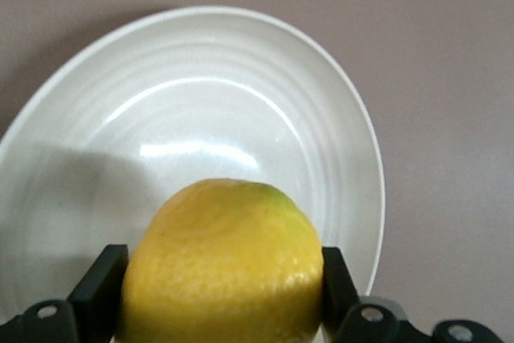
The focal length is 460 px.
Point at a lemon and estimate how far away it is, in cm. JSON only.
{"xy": [221, 288], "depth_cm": 12.1}
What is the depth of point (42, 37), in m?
0.18
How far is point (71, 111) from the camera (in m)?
0.17
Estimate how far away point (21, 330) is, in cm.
10.4
